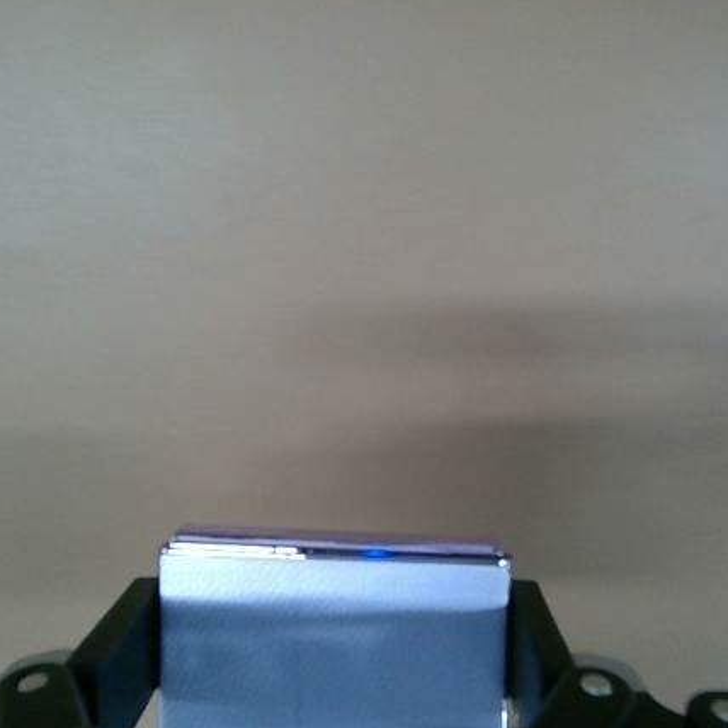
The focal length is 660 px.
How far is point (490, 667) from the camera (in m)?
0.141
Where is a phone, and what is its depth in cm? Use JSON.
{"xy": [322, 650], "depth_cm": 14.2}
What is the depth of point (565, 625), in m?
0.389
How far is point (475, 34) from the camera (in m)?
0.319
